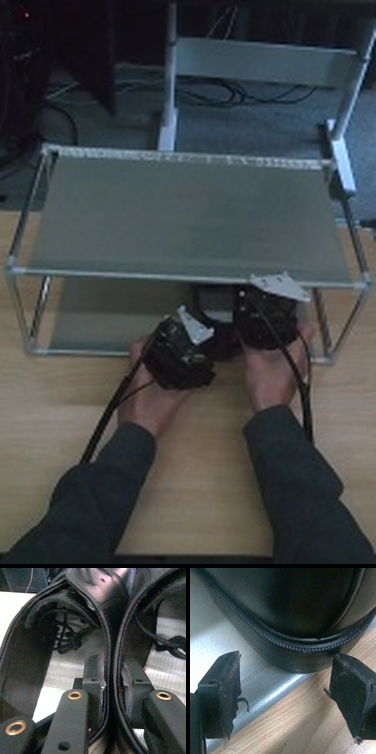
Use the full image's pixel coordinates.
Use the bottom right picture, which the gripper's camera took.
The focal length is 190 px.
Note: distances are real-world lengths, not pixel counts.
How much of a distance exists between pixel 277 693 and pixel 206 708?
5.9 cm

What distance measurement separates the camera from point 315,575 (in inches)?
2.90

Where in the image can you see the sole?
(293, 649)

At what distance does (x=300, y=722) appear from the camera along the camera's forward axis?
0.118 meters

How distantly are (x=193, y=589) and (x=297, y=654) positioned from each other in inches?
5.66

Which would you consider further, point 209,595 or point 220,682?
point 209,595

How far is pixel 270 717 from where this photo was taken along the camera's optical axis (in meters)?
0.119

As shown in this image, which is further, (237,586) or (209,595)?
(209,595)

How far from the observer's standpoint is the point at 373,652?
13.9cm

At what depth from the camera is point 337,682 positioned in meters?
0.093

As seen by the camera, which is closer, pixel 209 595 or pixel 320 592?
pixel 320 592

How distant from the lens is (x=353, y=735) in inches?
3.24

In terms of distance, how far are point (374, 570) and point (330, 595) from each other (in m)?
0.018

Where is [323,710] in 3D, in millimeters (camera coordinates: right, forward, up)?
(25, 121, -31)

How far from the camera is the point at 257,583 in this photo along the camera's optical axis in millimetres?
85

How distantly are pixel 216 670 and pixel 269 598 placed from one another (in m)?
0.040

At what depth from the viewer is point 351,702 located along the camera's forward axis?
83mm

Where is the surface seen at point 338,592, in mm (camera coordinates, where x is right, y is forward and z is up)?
(23, 79, 28)
